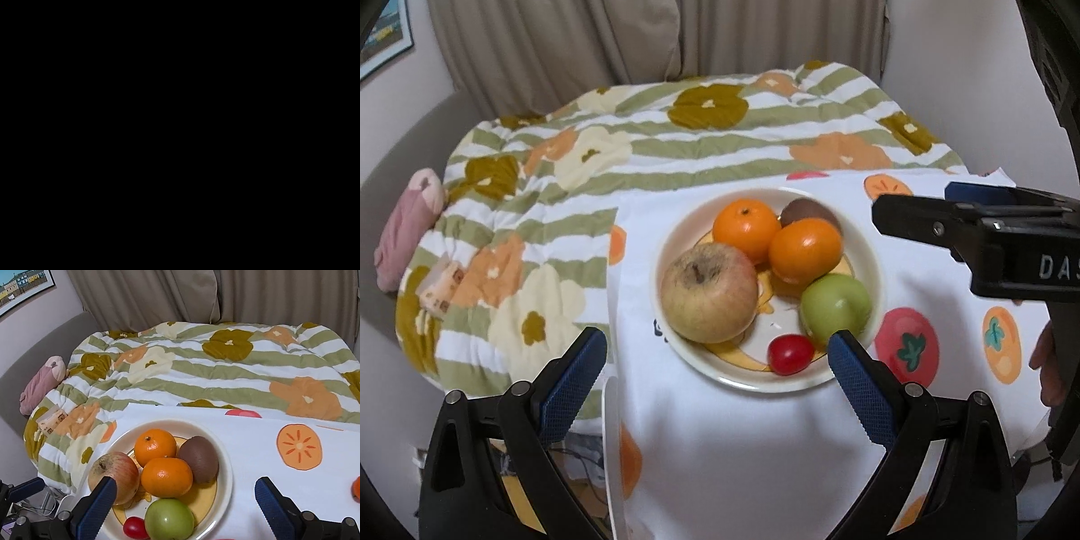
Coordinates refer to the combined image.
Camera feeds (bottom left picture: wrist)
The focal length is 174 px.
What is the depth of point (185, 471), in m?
0.18
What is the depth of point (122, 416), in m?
0.36
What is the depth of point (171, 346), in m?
0.85
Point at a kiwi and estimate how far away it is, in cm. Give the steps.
Position in the image: (199, 460)
Edges: (188, 439), (214, 480)
Size in pixels = sqrt((214 - 188)^2 + (480 - 439)^2) = 49 px
True size: about 6.2 cm
Depth = focal length * true size / size in pixels = 174 * 6.2 / 49 = 22.0 cm
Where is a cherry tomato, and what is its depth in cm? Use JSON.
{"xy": [134, 528], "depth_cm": 17.7}
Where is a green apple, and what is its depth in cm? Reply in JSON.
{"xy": [170, 521], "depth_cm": 15.7}
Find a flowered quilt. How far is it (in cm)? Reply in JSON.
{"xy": [212, 372], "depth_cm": 68.0}
